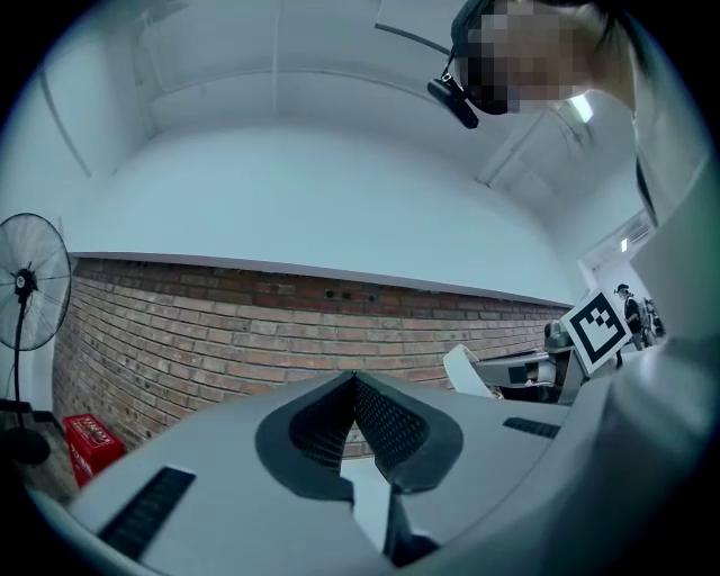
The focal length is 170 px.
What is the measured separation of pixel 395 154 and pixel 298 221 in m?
1.16

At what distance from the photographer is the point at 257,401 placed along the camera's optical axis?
0.07 m

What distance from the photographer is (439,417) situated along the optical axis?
5.5 centimetres

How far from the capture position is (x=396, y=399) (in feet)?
0.23

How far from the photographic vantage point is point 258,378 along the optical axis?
574 millimetres

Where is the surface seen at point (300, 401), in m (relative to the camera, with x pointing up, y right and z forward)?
(-0.054, -0.028, 0.070)

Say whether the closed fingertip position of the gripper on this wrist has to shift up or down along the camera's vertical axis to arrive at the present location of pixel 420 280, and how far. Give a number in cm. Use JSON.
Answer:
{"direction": "up", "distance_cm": 8.6}

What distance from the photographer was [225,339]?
23.60 inches

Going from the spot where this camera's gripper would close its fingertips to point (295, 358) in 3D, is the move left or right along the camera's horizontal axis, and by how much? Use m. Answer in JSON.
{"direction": "left", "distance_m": 0.270}

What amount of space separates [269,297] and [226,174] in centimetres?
83.9

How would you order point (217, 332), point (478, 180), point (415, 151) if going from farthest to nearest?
point (478, 180), point (415, 151), point (217, 332)

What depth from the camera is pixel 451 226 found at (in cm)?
101.6

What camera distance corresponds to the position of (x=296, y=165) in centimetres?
90.0

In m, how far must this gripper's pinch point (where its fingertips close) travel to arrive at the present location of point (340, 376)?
0.02

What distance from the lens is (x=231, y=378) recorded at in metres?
0.55

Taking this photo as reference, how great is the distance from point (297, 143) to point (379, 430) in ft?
5.20

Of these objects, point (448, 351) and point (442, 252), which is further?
point (442, 252)

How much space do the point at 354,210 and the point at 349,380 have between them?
87.6 centimetres

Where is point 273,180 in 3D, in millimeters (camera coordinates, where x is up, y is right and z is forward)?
(610, -484, 810)

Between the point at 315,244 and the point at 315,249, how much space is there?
2.3 cm

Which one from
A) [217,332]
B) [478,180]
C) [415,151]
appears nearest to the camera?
[217,332]

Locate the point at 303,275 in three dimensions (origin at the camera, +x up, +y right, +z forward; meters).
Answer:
(0.056, -0.249, 0.728)

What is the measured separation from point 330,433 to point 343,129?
6.514 feet

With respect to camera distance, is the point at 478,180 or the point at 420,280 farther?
the point at 478,180

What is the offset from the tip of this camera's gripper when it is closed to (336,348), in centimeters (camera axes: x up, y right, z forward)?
(-20.6, -10.4, 58.8)

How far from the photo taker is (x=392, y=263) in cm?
76.3

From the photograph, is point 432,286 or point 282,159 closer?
point 432,286
